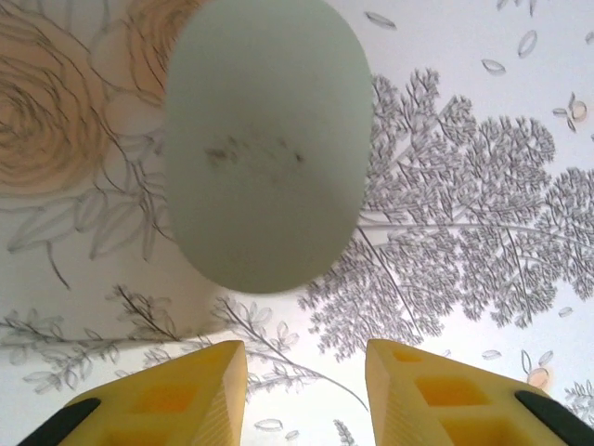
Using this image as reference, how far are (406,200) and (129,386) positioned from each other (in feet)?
0.274

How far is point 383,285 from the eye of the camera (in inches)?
4.41

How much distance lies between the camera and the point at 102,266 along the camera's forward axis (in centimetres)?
9.1

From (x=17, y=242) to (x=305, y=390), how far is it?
0.090m

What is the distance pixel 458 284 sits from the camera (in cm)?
11.9

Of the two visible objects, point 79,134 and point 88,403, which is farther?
point 79,134

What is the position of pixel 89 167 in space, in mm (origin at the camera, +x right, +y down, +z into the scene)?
(-50, -13, 84)

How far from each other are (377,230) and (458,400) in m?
0.050

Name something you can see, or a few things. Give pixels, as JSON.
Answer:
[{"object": "pale green oval case", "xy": [264, 139]}]

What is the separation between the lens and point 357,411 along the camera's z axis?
4.80 inches

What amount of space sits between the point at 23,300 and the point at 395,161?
0.103 m

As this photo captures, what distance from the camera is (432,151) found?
0.343ft

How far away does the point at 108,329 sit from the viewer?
95 millimetres

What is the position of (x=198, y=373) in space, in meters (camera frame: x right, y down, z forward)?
(-0.021, 0.030, 0.073)

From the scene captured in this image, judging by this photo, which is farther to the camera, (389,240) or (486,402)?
(389,240)

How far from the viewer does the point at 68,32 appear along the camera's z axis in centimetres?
7.7

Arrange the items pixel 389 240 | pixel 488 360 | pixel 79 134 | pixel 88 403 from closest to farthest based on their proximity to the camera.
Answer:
pixel 88 403 → pixel 79 134 → pixel 389 240 → pixel 488 360

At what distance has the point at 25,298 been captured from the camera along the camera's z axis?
8.8cm
